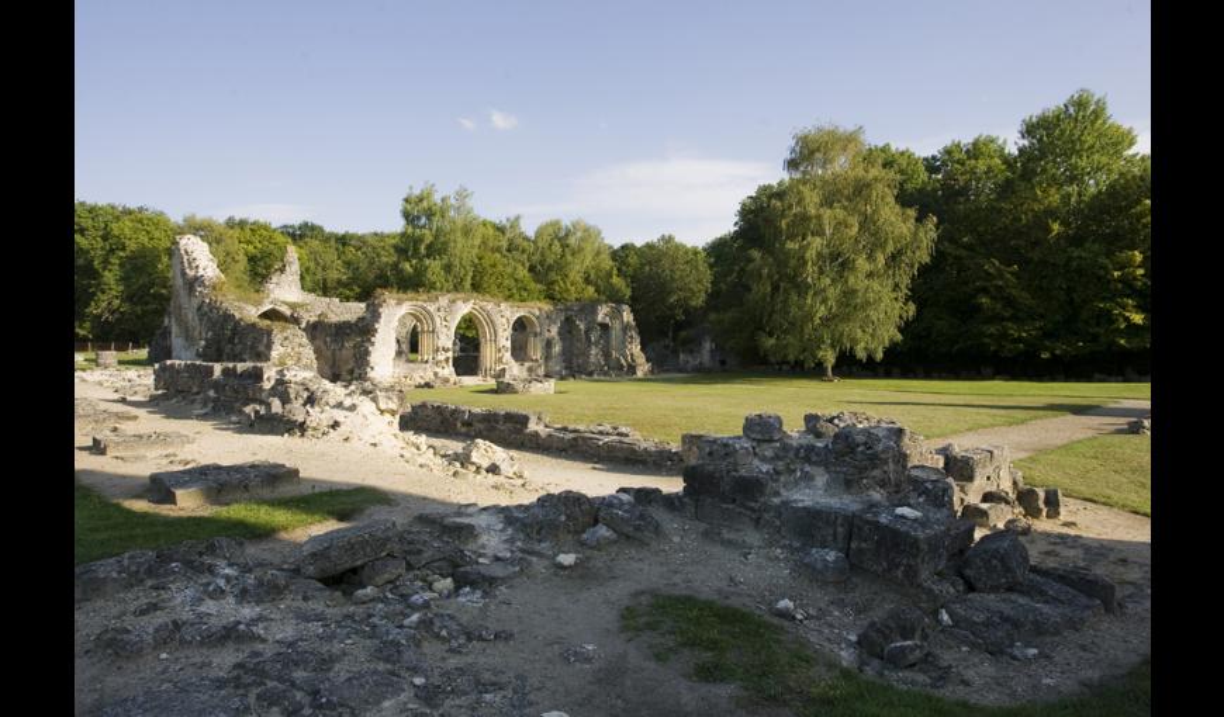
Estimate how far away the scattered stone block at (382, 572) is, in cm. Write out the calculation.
Edges: (358, 581), (406, 562)
Physical span ≈ 40.4 cm
Apparent span = sqrt((406 - 358)^2 + (581 - 562)^2) = 52 px
Focal length ≈ 730 px
Distance = focal length * physical span / apparent span = 730 * 40.4 / 52 = 567.2 cm
